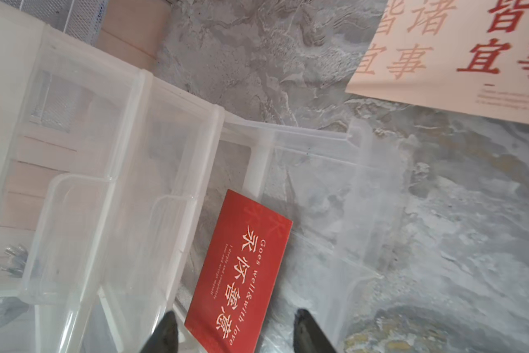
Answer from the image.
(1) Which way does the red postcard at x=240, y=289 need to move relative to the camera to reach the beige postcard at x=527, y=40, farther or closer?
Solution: Closer
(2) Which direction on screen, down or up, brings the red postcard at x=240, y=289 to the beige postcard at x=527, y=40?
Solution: Up
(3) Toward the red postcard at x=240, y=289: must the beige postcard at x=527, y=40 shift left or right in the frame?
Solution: Left
